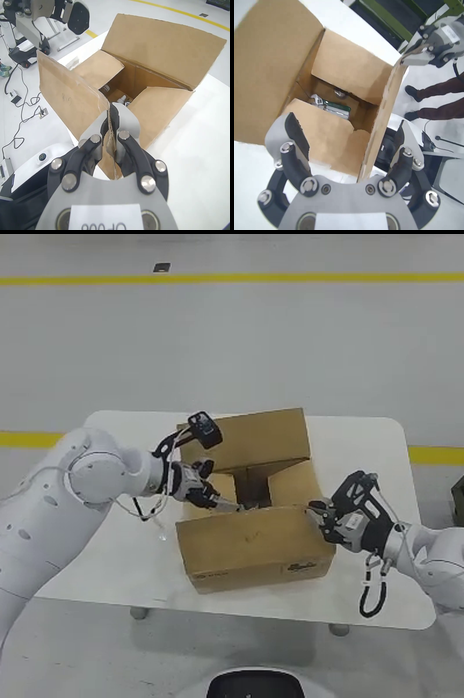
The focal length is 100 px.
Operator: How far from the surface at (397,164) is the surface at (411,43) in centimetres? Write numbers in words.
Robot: twenty-two centimetres
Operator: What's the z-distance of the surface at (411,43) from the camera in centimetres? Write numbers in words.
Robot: nineteen centimetres
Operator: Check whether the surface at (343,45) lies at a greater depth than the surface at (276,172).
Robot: yes
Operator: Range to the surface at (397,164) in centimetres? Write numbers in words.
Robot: eight centimetres
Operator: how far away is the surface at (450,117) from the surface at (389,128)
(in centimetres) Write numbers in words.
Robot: sixty centimetres
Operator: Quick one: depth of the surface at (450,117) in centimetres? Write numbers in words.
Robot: eighty-seven centimetres
